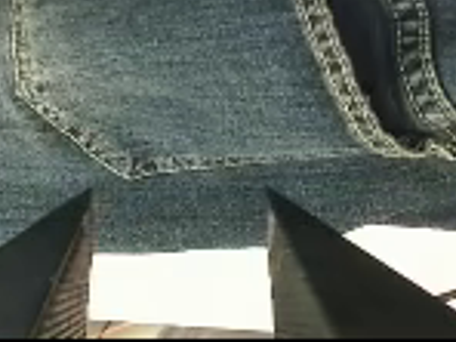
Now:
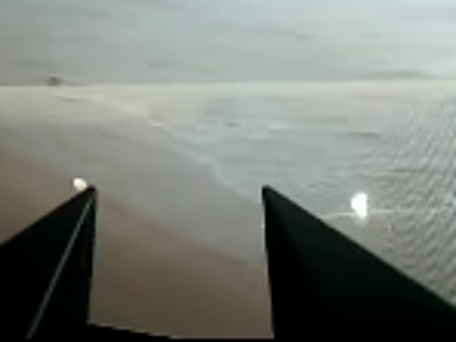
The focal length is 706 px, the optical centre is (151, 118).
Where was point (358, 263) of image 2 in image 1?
on the gripper
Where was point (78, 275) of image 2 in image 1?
on the gripper
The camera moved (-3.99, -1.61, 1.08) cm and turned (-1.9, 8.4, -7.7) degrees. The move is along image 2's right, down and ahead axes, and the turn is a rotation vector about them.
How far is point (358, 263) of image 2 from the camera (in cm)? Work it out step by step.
Same point in image 1: it moves with the camera, so can't triangulate
Depth ≈ 12.5 cm
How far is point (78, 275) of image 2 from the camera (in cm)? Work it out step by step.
Same point in image 1: it moves with the camera, so can't triangulate
Depth ≈ 14.3 cm
